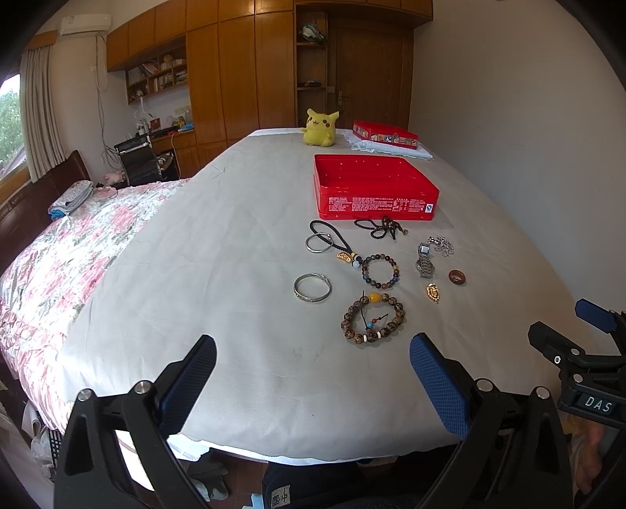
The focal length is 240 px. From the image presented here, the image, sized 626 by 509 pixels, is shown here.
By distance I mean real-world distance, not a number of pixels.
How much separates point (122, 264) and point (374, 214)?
512 millimetres

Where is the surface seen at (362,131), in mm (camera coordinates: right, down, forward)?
(214, -590, 915)

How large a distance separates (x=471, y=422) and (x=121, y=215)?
1.833 metres

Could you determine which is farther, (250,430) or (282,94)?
(282,94)

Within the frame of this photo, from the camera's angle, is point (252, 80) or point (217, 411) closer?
point (217, 411)

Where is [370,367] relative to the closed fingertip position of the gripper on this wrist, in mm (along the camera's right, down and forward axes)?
(62, 73, 107)

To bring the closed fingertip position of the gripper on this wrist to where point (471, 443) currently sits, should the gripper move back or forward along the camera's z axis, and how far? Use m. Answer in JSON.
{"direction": "back", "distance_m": 0.090}

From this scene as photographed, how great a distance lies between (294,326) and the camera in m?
0.278

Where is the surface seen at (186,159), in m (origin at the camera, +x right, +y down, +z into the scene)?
(-1.455, -1.223, 2.273)

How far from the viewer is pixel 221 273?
1.126 ft

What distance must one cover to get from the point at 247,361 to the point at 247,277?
13.2 cm

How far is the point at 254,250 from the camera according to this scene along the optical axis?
38.5 centimetres

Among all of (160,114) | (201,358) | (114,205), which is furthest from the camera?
(160,114)

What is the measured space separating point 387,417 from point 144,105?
382.2 cm

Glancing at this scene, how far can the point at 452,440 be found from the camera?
179 millimetres

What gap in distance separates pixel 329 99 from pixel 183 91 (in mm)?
1886

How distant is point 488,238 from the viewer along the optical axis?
1.395ft

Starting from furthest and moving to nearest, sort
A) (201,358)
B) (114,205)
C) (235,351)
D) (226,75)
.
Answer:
(226,75) → (114,205) → (235,351) → (201,358)

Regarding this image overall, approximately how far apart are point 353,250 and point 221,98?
7.960 feet

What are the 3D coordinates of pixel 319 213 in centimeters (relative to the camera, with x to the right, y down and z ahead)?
(1.2, -10.3, 45.8)

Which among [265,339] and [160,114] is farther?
[160,114]

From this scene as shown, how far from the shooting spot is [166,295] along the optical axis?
309mm

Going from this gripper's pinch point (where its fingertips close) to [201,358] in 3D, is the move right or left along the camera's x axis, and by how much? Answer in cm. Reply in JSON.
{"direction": "left", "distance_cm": 4.8}

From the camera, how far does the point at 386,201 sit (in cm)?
43.4

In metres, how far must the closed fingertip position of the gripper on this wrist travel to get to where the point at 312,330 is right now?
0.148

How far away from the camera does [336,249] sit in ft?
1.268

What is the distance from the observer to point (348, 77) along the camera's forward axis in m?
2.140
